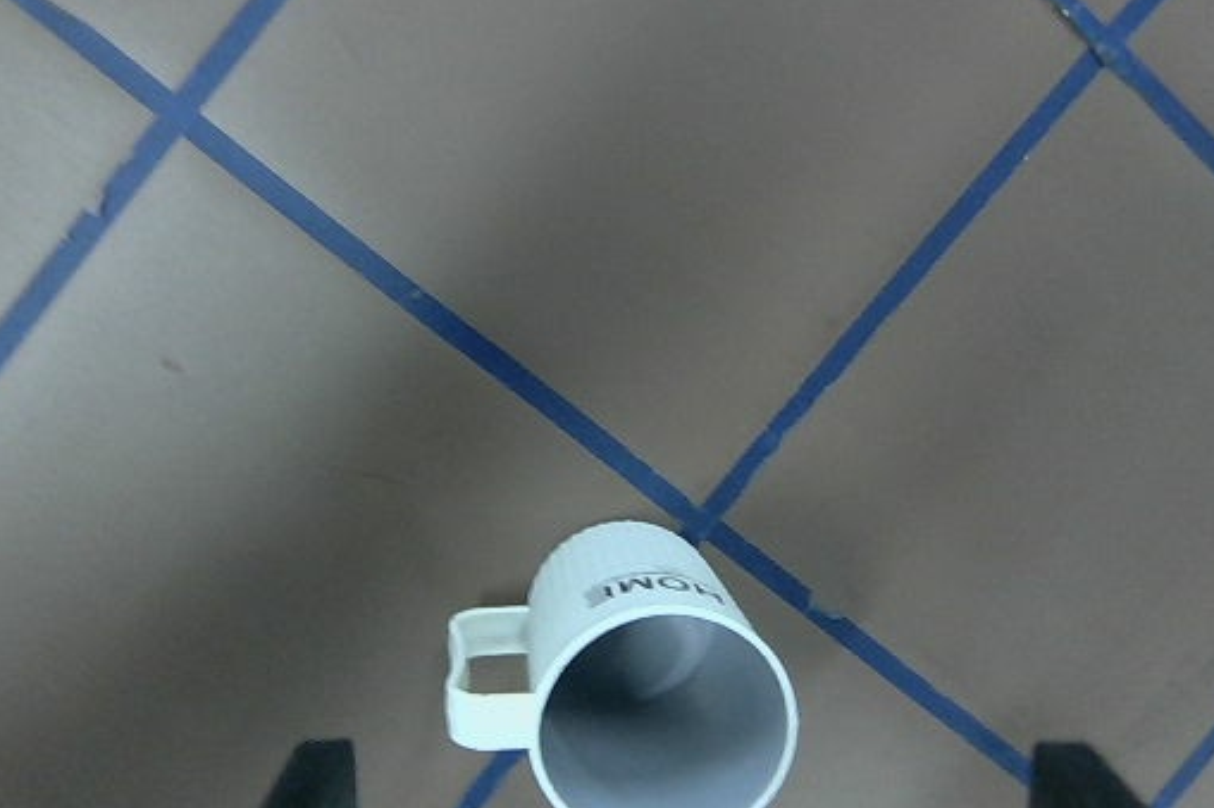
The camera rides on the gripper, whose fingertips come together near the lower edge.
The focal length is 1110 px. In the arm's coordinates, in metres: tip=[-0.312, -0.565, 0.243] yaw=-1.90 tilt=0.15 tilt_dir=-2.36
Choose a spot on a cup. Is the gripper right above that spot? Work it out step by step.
Cup: at (652, 721)
Going straight down, the gripper lands at: (542, 405)
Error right in the image: about 0.035 m
Error up in the image: about -0.117 m
Image right, in the arm's axes = (cos(yaw), sin(yaw)) = (cos(-1.90), sin(-1.90)) = (-0.323, -0.946)
Image up, in the arm's axes = (-sin(yaw), cos(yaw)) = (0.946, -0.323)
Move = error right * image right + error up * image up = 0.035 * (-0.323, -0.946) + (-0.117) * (0.946, -0.323) = (-0.122, 0.005) m
New position = tip + move = (-0.312, -0.565) + (-0.122, 0.005) = (-0.434, -0.560) m
Distance to move = sqrt((-0.122)^2 + 0.005^2) = 0.122 m
Lined up (within 0.02 m)? 0.122 >= 0.02, so no
